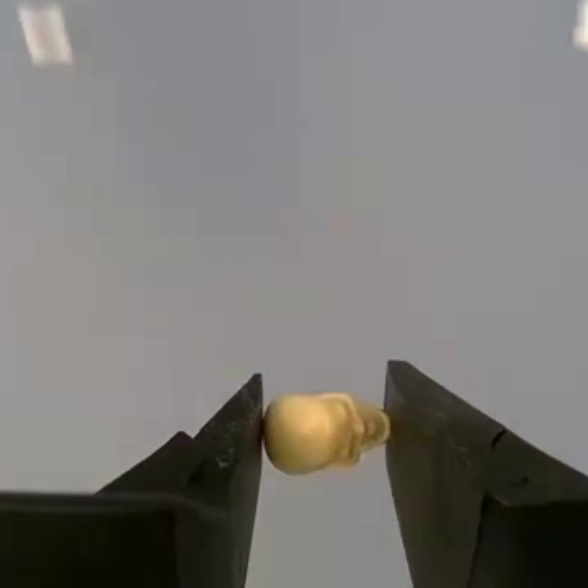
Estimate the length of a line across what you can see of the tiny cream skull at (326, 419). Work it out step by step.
True size ≈ 1.4 cm
Edge pixels: (325, 392), (329, 469)
Size in pixels = √((329 - 325)² + (469 - 392)²) = 77 px
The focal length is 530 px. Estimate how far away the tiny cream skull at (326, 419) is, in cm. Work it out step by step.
Depth = focal length · true size / size in pixels = 530 · 1.4 / 77 = 9.6 cm
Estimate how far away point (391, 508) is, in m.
0.225
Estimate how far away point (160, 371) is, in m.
0.249
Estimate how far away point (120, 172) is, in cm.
27.4
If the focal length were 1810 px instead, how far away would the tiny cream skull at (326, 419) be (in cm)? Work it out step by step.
Depth = focal length · true size / size in pixels = 1810 · 1.4 / 77 = 32.9 cm
